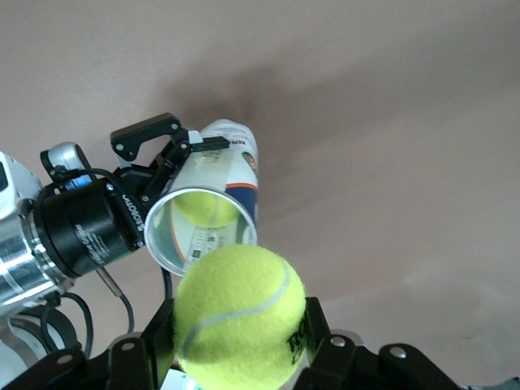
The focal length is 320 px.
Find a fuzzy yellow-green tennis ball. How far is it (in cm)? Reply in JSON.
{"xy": [239, 318], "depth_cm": 12.1}
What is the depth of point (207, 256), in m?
0.147
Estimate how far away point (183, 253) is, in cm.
23.5
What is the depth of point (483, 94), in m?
0.355
